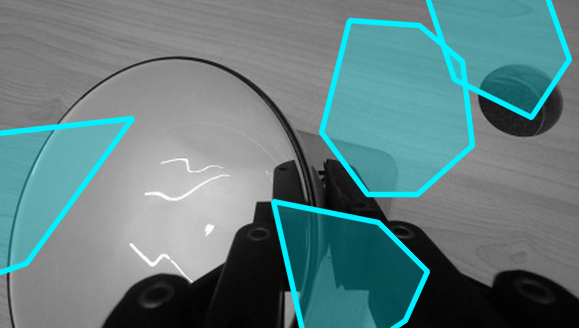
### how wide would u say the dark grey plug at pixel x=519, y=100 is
0.05 m.

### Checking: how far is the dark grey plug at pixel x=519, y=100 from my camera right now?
0.20 m.

